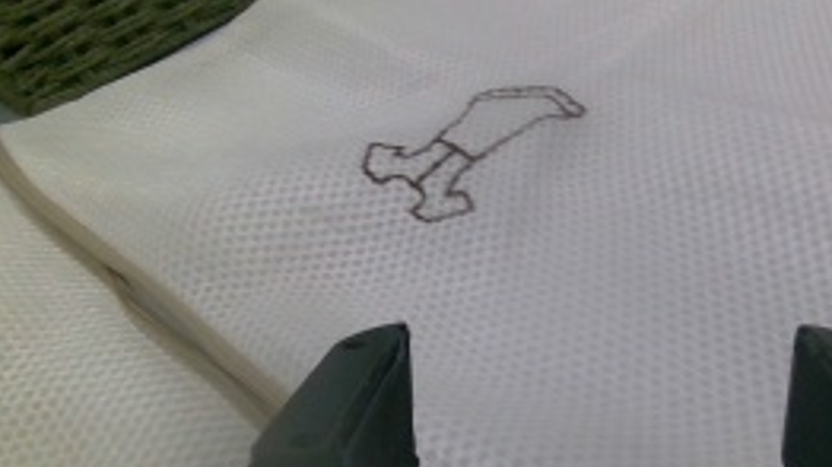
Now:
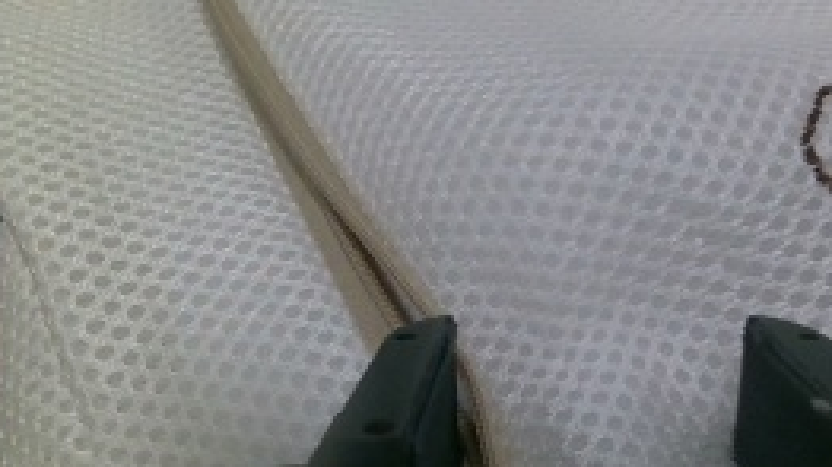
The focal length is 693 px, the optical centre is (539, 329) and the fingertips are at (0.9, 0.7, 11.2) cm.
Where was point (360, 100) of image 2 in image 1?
[125, 212]
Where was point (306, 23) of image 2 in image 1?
[87, 188]
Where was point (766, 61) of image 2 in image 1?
[342, 140]
